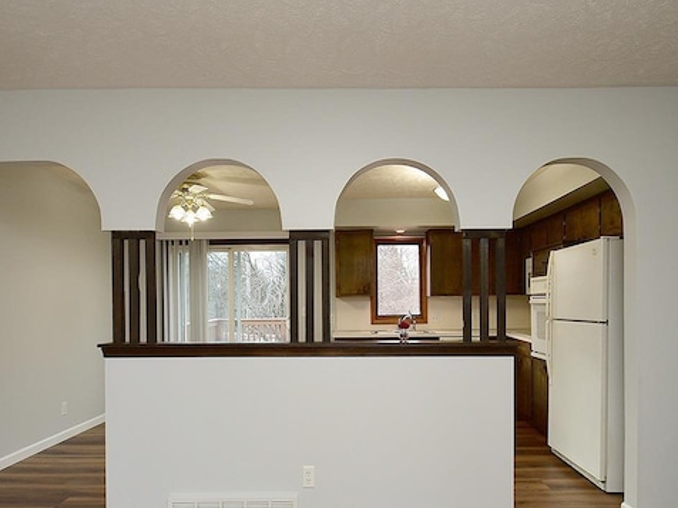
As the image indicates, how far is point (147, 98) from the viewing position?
2987 millimetres

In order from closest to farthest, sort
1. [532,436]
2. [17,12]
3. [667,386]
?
[17,12] < [667,386] < [532,436]

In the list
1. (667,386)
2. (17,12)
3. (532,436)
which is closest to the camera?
(17,12)

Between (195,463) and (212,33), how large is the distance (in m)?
2.22

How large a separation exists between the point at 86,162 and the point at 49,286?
2.32 m

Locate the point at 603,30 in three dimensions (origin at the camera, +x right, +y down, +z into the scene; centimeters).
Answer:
(117, -98, 218)

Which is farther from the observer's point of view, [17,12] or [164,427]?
[164,427]

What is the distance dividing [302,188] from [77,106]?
1348mm

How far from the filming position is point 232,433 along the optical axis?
9.27 ft

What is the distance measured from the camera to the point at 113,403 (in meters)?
2.90

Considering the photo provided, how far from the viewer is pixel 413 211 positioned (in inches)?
232

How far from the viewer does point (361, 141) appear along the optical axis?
2.90 m

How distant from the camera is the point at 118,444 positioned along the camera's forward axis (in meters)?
2.87

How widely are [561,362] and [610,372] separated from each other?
584 millimetres

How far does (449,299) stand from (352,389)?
3.33 m

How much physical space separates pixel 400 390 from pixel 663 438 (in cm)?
152

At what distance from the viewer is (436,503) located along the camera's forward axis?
2.71 metres

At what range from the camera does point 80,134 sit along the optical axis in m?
3.00

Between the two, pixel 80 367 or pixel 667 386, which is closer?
pixel 667 386

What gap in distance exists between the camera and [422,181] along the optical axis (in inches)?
200

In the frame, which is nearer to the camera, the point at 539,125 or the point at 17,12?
the point at 17,12

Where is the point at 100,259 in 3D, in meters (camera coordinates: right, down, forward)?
(-2.53, 0.07, 5.60)

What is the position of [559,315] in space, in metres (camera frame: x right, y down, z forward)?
(1.74, 0.48, 3.81)
